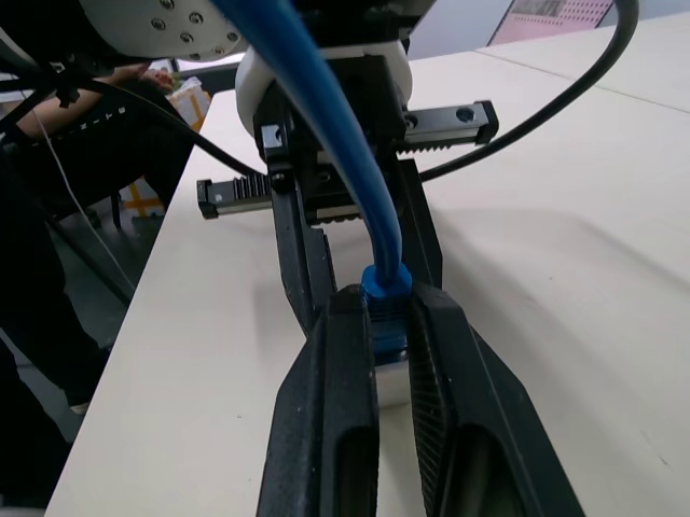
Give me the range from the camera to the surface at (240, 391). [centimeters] 14.7
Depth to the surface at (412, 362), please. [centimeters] 8.4
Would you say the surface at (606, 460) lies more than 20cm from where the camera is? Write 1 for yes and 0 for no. 0
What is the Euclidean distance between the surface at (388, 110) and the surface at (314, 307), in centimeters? 6.1
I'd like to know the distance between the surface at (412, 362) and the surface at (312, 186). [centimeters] 7.5
